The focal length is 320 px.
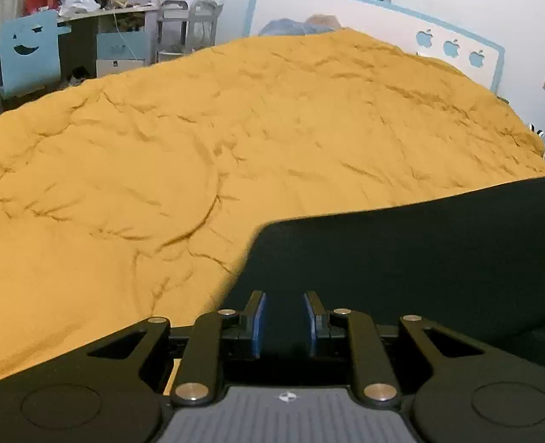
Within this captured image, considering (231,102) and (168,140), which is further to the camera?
(231,102)

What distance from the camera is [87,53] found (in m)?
1.645

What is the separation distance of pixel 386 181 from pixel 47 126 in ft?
2.064

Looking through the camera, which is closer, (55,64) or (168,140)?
(168,140)

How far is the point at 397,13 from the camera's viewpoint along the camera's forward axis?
1.430m

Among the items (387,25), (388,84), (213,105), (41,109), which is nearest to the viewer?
(41,109)

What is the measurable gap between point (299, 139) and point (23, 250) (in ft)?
1.668

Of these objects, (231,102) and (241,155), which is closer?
(241,155)

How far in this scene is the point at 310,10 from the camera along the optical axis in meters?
1.558

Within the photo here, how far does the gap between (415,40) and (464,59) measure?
30.6cm

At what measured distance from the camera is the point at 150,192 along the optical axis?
0.407 meters

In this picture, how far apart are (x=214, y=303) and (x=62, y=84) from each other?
7.553ft

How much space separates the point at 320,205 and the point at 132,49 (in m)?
1.732

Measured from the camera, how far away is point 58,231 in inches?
12.25

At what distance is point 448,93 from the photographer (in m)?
1.128

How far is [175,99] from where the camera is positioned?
654 mm

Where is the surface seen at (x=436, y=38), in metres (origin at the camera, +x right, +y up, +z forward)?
(0.921, 1.038, 1.425)

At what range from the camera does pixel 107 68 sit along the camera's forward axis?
1640mm

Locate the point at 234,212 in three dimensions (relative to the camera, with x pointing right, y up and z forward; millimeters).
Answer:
(-48, 11, 407)

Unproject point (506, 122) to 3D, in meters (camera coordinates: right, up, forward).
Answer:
(1.014, 0.432, 1.073)

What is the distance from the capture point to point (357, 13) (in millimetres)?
1496

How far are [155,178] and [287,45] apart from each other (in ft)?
3.250

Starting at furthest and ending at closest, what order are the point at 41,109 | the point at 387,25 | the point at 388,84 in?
the point at 387,25 → the point at 388,84 → the point at 41,109
